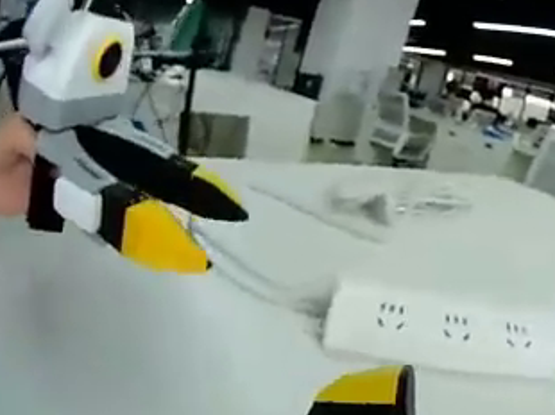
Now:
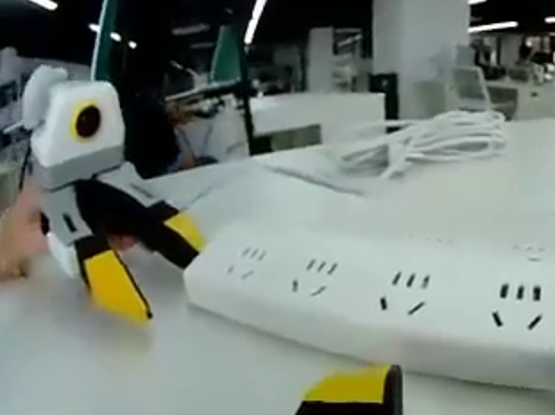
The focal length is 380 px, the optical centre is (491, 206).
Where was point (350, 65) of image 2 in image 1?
[277, 54]
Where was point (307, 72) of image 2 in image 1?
[233, 50]
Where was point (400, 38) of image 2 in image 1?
[336, 43]
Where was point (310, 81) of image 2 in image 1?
[235, 60]
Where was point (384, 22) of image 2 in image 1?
[325, 22]
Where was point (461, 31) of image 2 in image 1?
[396, 51]
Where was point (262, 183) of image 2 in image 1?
[261, 204]
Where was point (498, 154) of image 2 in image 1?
[459, 215]
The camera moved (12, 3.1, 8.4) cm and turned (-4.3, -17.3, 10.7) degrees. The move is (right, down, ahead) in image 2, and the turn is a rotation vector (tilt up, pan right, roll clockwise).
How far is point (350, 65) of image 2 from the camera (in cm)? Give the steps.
Same point in image 1: (277, 54)
Lens distortion: too large to triangulate
Depth by eye ≈ 489.8 cm
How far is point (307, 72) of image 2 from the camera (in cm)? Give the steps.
Same point in image 1: (233, 50)
Lens distortion: too large to triangulate
Depth by eye ≈ 474.5 cm
